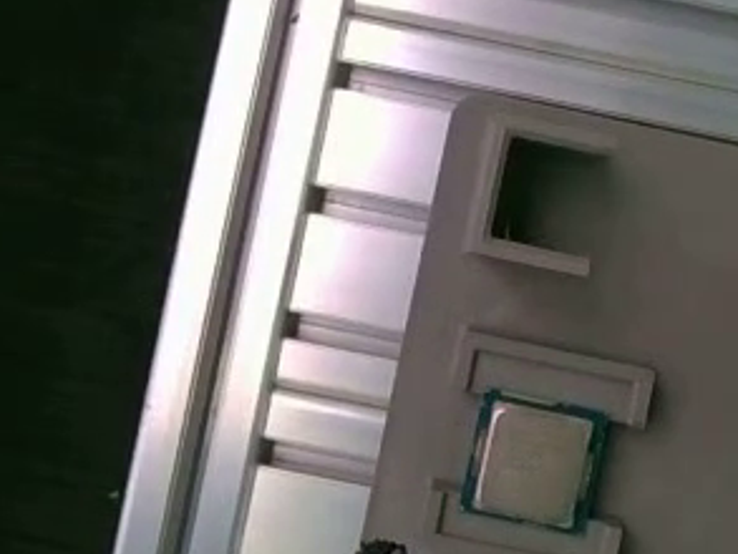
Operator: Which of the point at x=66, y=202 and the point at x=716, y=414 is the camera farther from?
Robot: the point at x=66, y=202
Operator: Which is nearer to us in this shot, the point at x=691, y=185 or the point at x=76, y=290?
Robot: the point at x=691, y=185
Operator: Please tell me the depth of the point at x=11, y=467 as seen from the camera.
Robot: about 1.25 m
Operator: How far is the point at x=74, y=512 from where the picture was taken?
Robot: about 1.24 m
